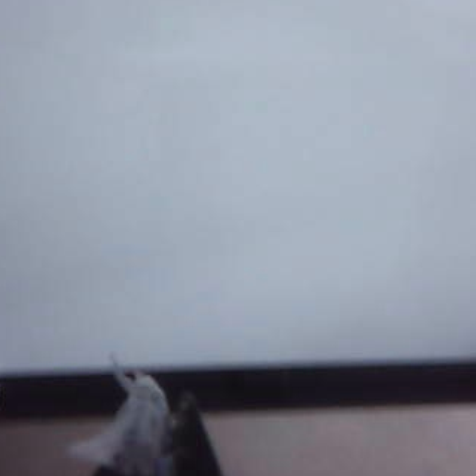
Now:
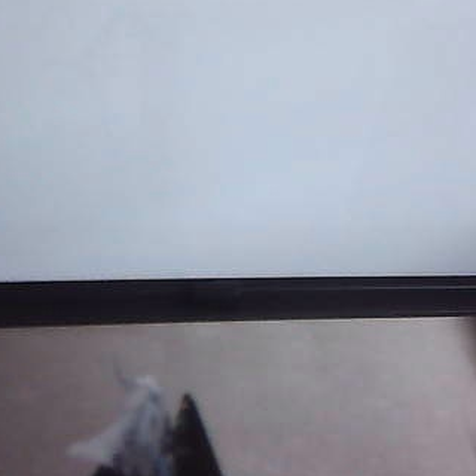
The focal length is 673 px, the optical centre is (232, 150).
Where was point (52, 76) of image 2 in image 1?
[103, 179]
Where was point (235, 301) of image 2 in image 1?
[284, 390]
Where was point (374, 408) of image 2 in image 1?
[430, 464]
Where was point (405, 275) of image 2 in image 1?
[458, 361]
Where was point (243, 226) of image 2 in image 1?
[291, 315]
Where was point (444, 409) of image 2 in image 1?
out of view
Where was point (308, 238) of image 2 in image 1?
[357, 326]
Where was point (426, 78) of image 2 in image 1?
[474, 169]
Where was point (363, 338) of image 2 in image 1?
hidden
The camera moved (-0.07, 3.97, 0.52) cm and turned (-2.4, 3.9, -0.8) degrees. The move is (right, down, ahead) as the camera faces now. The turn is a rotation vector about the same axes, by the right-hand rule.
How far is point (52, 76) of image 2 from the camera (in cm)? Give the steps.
Same point in image 1: (103, 179)
Lens distortion: small
With the camera's turn undone = (103, 179) rotated by (2.4, -3.9, 0.8) degrees = (55, 149)
Parallax in y = 149 - 76 = 73 px
Pixels from centre = 149 - 150 = -1 px
Depth = (focal length * move down - pixels from centre * move ahead) / parallax = (673 * 3.97 - (-1) * 0.52) / 73 = (2671.81 - (-0.52)) / 73 = 2672.33 / 73 = 36.6 cm
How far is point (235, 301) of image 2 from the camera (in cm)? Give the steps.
Same point in image 1: (284, 390)
Lens distortion: small
With the camera's turn undone = (284, 390) rotated by (2.4, -3.9, 0.8) degrees = (235, 358)
Parallax in y = 358 - 301 = 57 px
Pixels from centre = 358 - 150 = 208 px
Depth = (focal length * move down - pixels from centre * move ahead) / parallax = (673 * 3.97 - 208 * 0.52) / 57 = (2671.81 - 108.16) / 57 = 2563.65 / 57 = 45.0 cm
